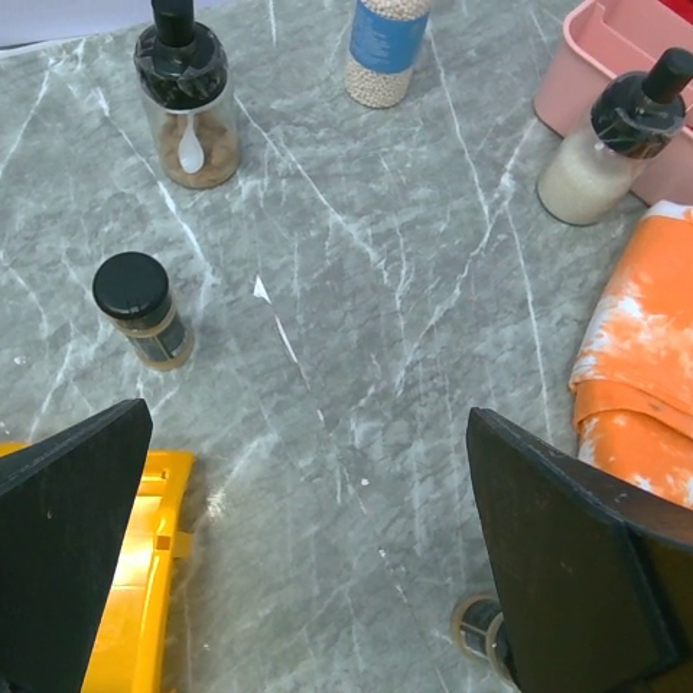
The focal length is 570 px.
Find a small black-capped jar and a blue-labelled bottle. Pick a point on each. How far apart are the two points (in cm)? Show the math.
Small black-capped jar: pixel (142, 306), depth ≈ 30.7 cm
Blue-labelled bottle: pixel (386, 44), depth ≈ 43.2 cm
Difference in the image plane ≈ 25.7 cm
Depth difference = 43.2 − 30.7 = 12.5 cm
Straight-line distance = √(difference in the image plane² + depth difference²) = √(25.7² + 12.5²) = 28.6 cm
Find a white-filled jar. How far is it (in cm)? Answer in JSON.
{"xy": [614, 137], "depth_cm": 38.6}
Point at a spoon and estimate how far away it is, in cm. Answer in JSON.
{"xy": [191, 149], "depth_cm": 41.4}
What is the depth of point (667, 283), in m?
0.411
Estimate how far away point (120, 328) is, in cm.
33.1
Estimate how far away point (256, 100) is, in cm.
48.8
